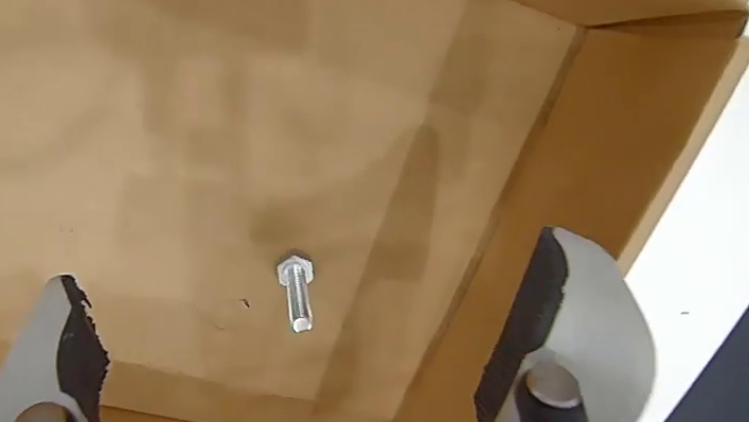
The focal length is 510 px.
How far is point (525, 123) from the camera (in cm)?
18.0
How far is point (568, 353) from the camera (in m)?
0.089
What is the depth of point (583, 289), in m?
0.094
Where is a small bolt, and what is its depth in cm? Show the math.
Position in the image: (295, 291)
Endpoints: (291, 253), (310, 329)
Size in the image = √((310 − 291)² + (329 − 253)²) = 78 px
True size ≈ 3.1 cm
Distance from the camera = focal length × true size ÷ size in the image = 510 × 3.1 ÷ 78 = 20.3 cm
